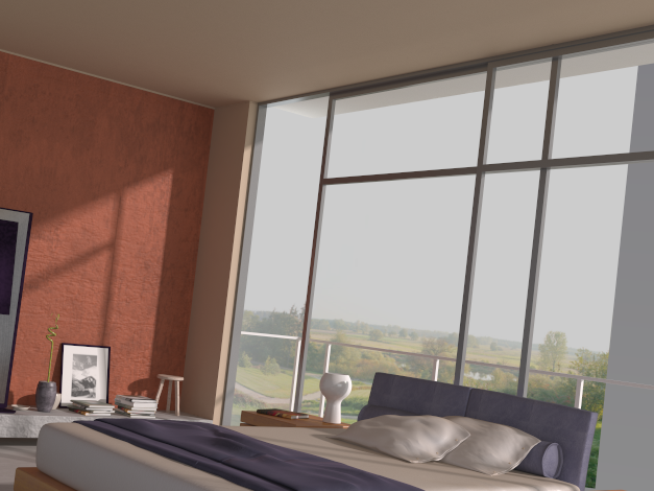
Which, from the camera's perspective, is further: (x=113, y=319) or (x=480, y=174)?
(x=113, y=319)

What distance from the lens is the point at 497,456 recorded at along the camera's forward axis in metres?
4.89

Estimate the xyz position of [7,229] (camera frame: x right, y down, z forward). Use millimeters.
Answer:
(-2492, -128, 7123)

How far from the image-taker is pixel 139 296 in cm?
831

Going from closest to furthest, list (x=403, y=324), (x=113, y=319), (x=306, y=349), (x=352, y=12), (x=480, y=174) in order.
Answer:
(x=352, y=12), (x=480, y=174), (x=306, y=349), (x=113, y=319), (x=403, y=324)

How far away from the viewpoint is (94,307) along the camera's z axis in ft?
26.3

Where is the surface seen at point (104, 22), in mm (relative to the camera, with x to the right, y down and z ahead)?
(-1558, -1559, 6488)

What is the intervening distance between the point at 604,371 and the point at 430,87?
19552 mm

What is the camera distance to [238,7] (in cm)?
590

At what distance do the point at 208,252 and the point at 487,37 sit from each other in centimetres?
363

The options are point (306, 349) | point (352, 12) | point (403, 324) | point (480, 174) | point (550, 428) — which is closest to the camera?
point (550, 428)

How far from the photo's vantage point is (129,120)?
825 centimetres

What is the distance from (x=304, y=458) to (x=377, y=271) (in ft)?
68.6

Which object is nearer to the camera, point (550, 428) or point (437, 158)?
point (550, 428)

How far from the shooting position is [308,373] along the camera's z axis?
24989 millimetres

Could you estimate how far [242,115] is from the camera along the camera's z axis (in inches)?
333

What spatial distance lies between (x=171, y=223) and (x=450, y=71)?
311 cm

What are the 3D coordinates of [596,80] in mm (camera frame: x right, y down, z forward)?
(7297, -4449, 25776)

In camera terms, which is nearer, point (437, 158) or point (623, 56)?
point (623, 56)

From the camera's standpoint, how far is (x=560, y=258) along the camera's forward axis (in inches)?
999

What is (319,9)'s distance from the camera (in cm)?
579

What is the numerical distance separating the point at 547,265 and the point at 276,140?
318 inches

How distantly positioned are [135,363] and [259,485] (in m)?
4.95
